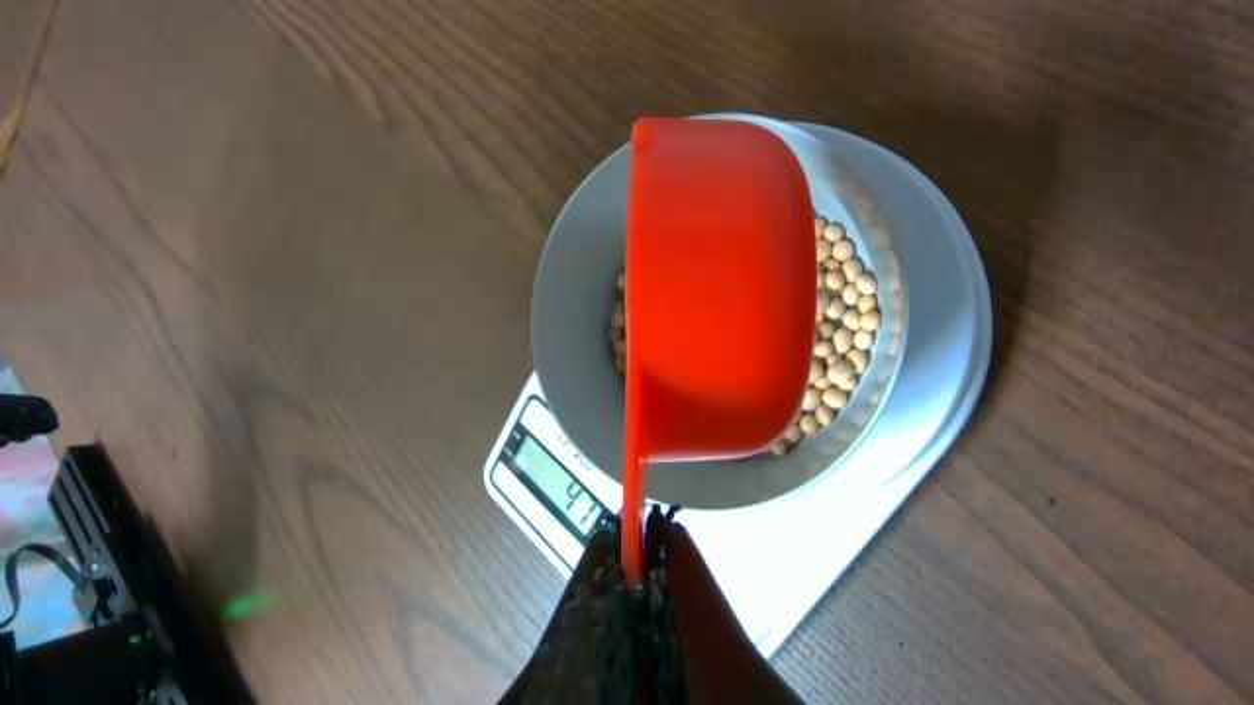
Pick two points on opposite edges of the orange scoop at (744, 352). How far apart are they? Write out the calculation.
Physical size ~ 2.8 cm
Edge pixels: (628, 351), (810, 353)
Size in the image = sqrt((810 - 628)**2 + (353 - 351)**2) = 182 px
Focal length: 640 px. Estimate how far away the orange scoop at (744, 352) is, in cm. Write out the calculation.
Distance = focal length * physical size / size in the image = 640 * 2.8 / 182 = 9.8 cm
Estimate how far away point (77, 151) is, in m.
0.590
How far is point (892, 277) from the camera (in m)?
0.171
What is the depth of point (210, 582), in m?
0.456
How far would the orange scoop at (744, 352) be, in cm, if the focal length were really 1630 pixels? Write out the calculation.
Distance = focal length * physical size / size in the image = 1630 * 2.8 / 182 = 25.1 cm
